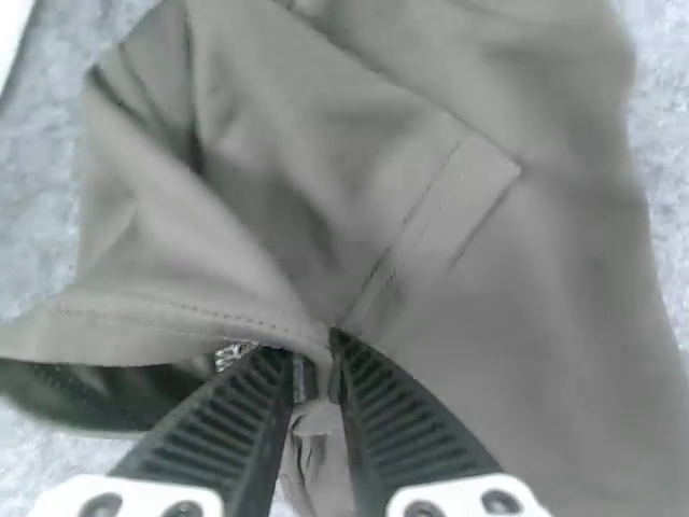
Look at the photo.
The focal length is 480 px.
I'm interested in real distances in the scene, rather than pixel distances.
Query: Distance, the spot at pixel 408,80 to the spot at pixel 233,378?
Result: 9.6 cm
Query: Next: the spot at pixel 340,339 or the spot at pixel 233,378, which is closer to the camera?
Result: the spot at pixel 233,378
Query: What's the depth of the spot at pixel 593,199 in this frame?
Result: 15.6 cm
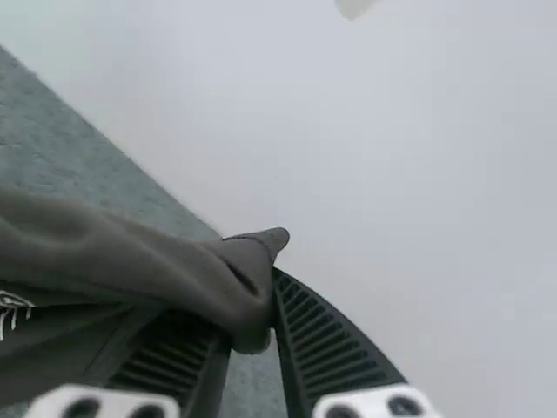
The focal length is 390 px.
Query: Distance, the spot at pixel 161,205 to the spot at pixel 519,222?
Result: 46.9 cm
Query: Next: the spot at pixel 526,111 or the spot at pixel 59,117, which is closer to the camera?
Result: the spot at pixel 526,111
Query: What's the depth of the spot at pixel 180,228 in this frame?
Result: 55.7 cm
